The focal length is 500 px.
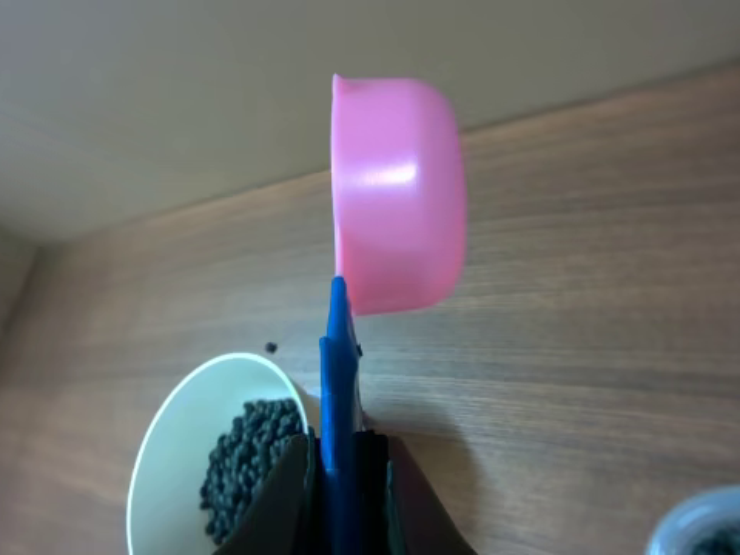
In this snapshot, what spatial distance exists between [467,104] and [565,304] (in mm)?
198

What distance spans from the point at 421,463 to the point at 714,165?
28.3cm

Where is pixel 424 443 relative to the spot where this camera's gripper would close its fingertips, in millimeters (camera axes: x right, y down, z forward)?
(43, 85, 269)

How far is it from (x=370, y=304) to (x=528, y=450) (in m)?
0.238

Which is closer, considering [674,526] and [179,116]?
[674,526]

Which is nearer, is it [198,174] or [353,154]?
[353,154]

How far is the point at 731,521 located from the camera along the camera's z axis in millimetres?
208

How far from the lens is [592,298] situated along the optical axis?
0.344m

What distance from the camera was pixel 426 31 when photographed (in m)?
0.377

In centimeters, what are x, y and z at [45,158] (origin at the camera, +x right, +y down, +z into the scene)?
(-42.8, -15.8, 63.8)

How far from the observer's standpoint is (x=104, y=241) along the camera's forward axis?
2.600 feet

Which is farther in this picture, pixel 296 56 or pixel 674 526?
pixel 296 56

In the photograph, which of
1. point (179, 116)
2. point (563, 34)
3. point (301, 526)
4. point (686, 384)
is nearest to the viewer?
point (301, 526)

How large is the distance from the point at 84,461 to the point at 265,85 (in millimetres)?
481

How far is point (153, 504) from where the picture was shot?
36.2 centimetres

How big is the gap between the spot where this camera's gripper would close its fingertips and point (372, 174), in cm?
6.9

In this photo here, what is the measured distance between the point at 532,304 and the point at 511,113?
0.181 m

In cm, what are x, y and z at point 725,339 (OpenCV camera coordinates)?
(20.5, 3.6, 29.4)

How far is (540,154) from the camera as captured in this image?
41.3cm

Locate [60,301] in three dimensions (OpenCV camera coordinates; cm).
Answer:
(-50.5, 3.9, 79.3)

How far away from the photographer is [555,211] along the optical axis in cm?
38.5

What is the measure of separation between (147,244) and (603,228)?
603 mm

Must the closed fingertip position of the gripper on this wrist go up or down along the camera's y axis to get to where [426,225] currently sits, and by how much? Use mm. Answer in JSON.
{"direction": "up", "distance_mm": 48}

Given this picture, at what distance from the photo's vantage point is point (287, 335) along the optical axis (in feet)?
1.586

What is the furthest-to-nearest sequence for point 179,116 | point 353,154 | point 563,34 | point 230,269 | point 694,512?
point 230,269, point 179,116, point 563,34, point 694,512, point 353,154

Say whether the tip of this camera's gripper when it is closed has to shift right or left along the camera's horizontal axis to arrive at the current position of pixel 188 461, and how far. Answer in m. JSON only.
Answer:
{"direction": "left", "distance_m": 0.139}

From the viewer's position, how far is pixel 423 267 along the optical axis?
0.132 m
